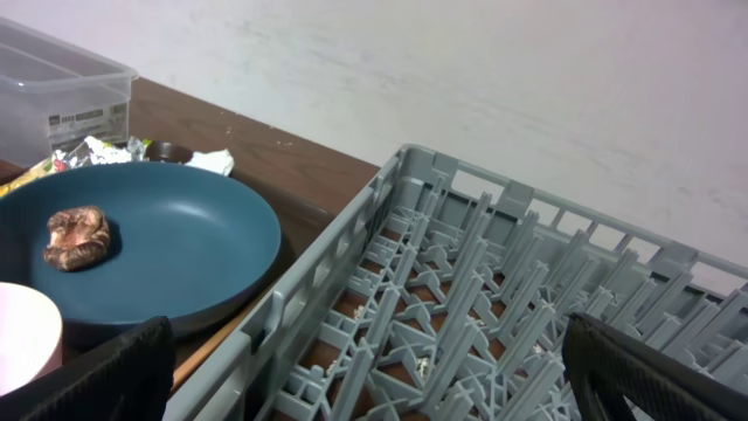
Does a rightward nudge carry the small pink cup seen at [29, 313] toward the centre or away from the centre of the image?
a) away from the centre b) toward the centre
b
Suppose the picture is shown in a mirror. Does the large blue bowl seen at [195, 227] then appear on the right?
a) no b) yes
b
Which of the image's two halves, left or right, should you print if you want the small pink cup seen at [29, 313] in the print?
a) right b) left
b
